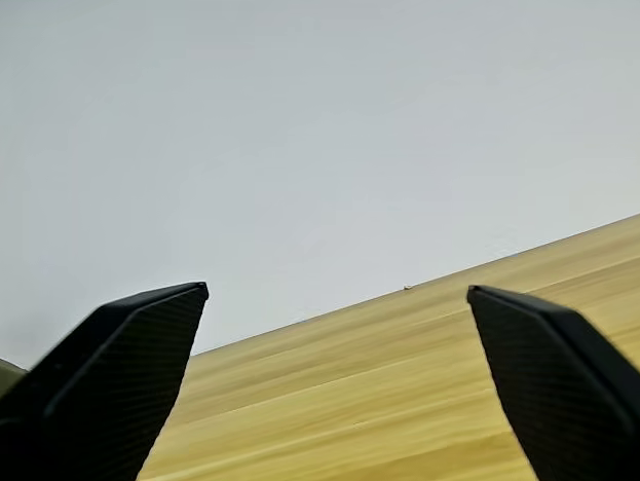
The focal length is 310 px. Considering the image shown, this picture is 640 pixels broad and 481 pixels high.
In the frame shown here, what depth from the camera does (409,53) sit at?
652mm

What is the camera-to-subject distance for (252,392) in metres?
0.565

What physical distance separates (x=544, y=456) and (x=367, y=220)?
708 millimetres

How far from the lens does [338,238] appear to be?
769mm

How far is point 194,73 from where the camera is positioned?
688 millimetres

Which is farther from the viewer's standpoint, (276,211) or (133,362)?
(276,211)

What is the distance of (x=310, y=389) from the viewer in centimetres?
50.4

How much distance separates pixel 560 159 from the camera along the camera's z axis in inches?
27.38

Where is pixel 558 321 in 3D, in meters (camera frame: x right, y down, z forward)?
(0.045, 0.015, 0.057)

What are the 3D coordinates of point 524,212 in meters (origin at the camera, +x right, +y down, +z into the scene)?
(0.480, -0.066, 0.729)

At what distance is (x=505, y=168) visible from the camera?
27.86 inches

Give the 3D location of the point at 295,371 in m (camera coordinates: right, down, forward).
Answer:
(-0.048, 0.253, 0.585)

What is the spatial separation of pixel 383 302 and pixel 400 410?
400 mm

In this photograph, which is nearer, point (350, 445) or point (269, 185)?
point (350, 445)

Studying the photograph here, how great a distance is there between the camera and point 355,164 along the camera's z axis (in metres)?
0.723

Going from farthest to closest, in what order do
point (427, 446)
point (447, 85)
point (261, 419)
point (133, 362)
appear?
point (447, 85) > point (261, 419) > point (427, 446) > point (133, 362)

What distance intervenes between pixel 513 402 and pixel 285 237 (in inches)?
28.38

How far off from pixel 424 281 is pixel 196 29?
75.3 centimetres

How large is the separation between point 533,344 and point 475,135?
742 millimetres

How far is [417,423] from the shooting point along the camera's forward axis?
35.3cm

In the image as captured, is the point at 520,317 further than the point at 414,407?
No

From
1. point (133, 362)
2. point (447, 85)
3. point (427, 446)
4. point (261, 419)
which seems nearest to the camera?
point (133, 362)

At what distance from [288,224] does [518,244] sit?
0.562 metres
